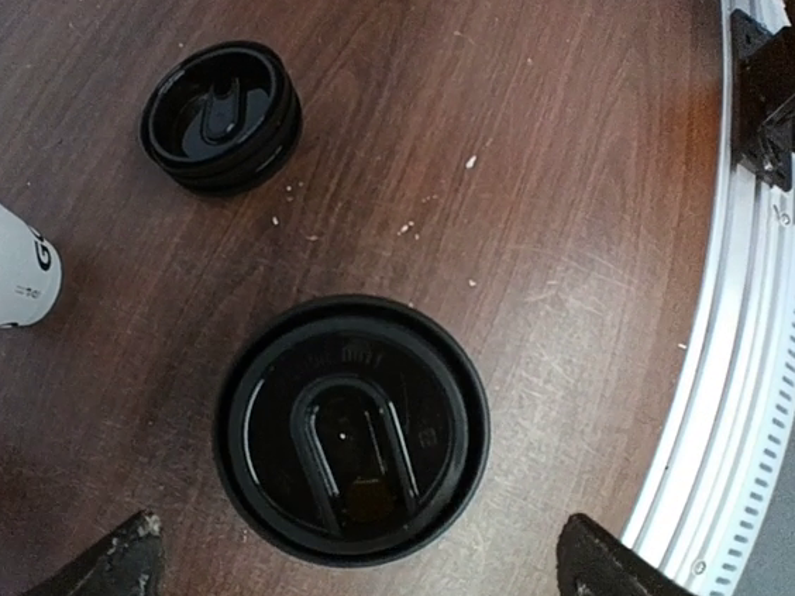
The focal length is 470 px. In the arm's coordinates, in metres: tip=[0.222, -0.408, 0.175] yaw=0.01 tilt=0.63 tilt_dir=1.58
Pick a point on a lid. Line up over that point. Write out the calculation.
Lid: at (351, 427)
Spot straight below the gripper: (361, 504)
Error right in the picture ≈ -0.003 m
Error up in the picture ≈ 0.024 m
Picture right, in the arm's axes = (cos(yaw), sin(yaw)) = (cos(0.01), sin(0.01)) = (1.000, 0.010)
Picture up, in the arm's axes = (-sin(yaw), cos(yaw)) = (-0.010, 1.000)
Move = error right × picture right + error up × picture up = -0.003 × (1.000, 0.010) + 0.024 × (-0.010, 1.000) = (-0.003, 0.024) m
Target = tip + move = (0.222, -0.408) + (-0.003, 0.024) = (0.219, -0.384) m
Distance to move = √((-0.003)² + 0.024²) = 0.024 m
Lined up before moving (within 0.02 m)? 0.024 ≥ 0.02, so no
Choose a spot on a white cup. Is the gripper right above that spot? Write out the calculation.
White cup: at (0, 281)
Spot straight below the gripper: (361, 504)
Error right in the picture ≈ -0.189 m
Error up in the picture ≈ 0.084 m
Picture right, in the arm's axes = (cos(yaw), sin(yaw)) = (cos(0.01), sin(0.01)) = (1.000, 0.010)
Picture up, in the arm's axes = (-sin(yaw), cos(yaw)) = (-0.010, 1.000)
Move = error right × picture right + error up × picture up = -0.189 × (1.000, 0.010) + 0.084 × (-0.010, 1.000) = (-0.190, 0.082) m
Target = tip + move = (0.222, -0.408) + (-0.190, 0.082) = (0.032, -0.326) m
Distance to move = √((-0.190)² + 0.082²) = 0.207 m
Lined up (within 0.02 m)? 0.207 ≥ 0.02, so no
